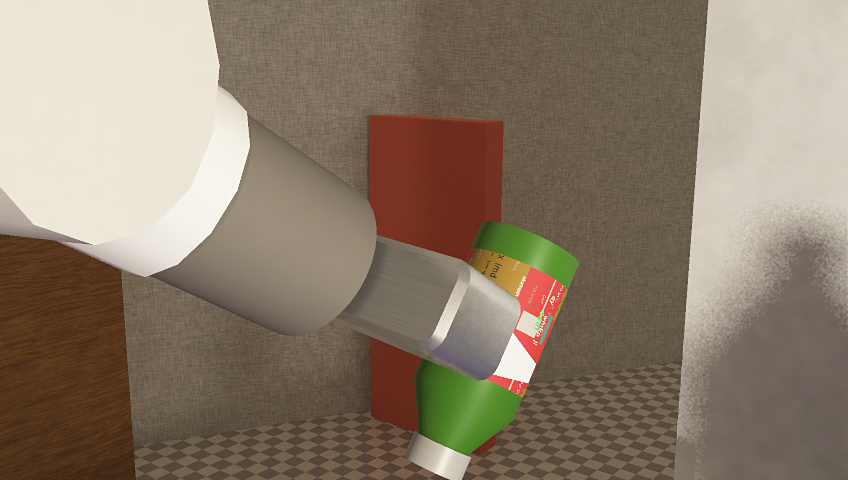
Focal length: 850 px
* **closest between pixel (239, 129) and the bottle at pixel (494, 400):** Pixel (239, 129).
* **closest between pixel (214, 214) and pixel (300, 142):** Pixel (214, 214).
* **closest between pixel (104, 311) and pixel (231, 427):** Pixel (104, 311).
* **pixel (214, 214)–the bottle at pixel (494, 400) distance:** 0.19 m.
